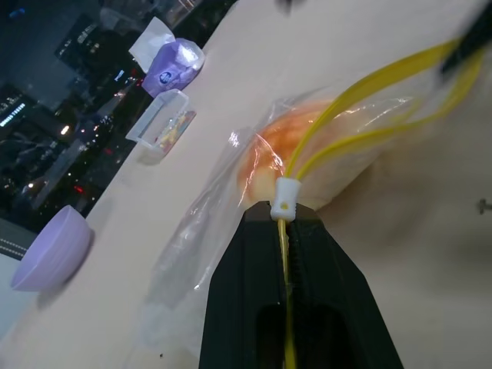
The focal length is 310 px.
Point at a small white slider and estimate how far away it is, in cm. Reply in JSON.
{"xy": [287, 187], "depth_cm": 8.6}
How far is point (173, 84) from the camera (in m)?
0.609
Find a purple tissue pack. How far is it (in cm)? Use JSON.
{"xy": [178, 61], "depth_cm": 59.3}
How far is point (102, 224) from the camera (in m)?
0.492
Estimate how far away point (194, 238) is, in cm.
26.1
